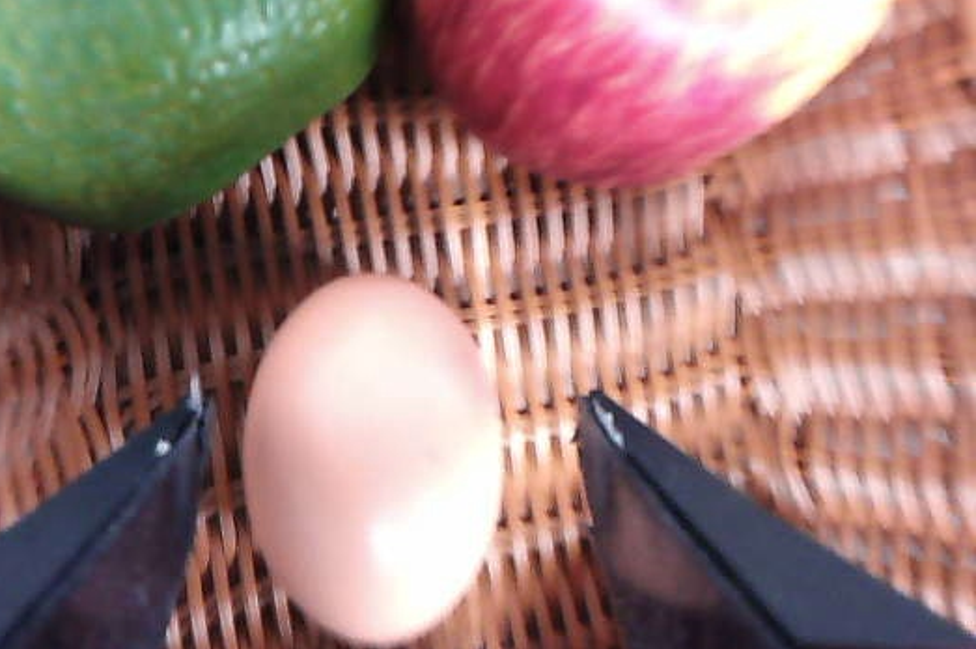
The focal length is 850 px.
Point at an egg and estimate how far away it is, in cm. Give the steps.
Position in the image: (374, 450)
Edge pixels: (243, 461), (502, 461)
Size in pixels = 502 − 243 = 259 px
Real size ≈ 4.3 cm
Depth = focal length × real size / size in pixels = 850 × 4.3 / 259 = 14.1 cm
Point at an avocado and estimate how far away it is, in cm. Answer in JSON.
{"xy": [165, 4], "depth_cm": 11.7}
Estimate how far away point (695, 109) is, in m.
0.117
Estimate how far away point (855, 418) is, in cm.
16.1
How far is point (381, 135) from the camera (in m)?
0.175
